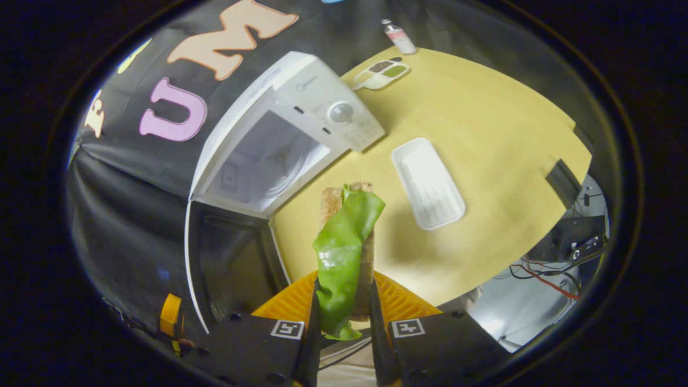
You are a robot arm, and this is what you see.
Between the food located at column 345, row 251 and the desk located at column 480, row 101, which is at greater depth?
=> The more distant is the desk.
Which would the camera see as farther away: the spot at pixel column 193, row 194 or the spot at pixel column 445, row 253?
=> My answer is the spot at pixel column 193, row 194.
Find the real distance, not the image one, between the desk located at column 480, row 101 and the food located at column 345, row 251. [centimetres]
=> About 42.5 cm apart.
Tell me how much more distant the spot at pixel column 217, row 195 is than the spot at pixel column 481, row 190. [centimetres]
=> Just about 13.5 cm.
From where this photo was taken, how far away is the spot at pixel column 450, row 261 in centimetres?
=> Roughly 23.1 cm.
Please tell me the depth of the spot at pixel column 210, row 247 as seen from the camera. [centimetres]
=> Roughly 29.5 cm.
Calculate the distance from the spot at pixel column 481, row 190 to the spot at pixel column 210, row 247. [centimetres]
=> My estimate is 52.5 cm.
Quick one: depth of the spot at pixel column 392, row 111 in centimetres?
=> I'd estimate 38.8 cm.
